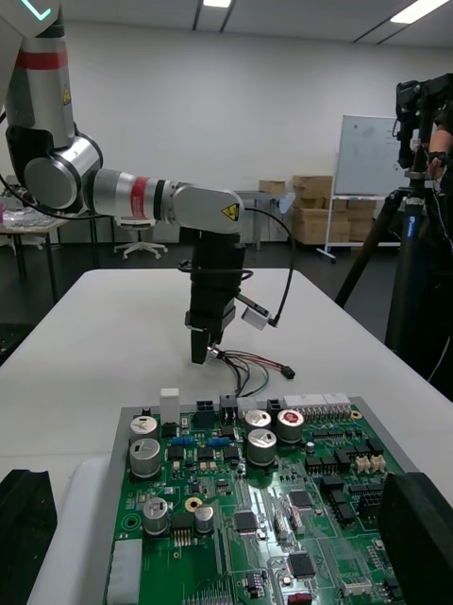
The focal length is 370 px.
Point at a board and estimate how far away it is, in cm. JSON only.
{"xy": [224, 565], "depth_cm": 17.2}
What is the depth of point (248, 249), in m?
5.39
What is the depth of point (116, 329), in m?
0.78
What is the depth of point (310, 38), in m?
4.77
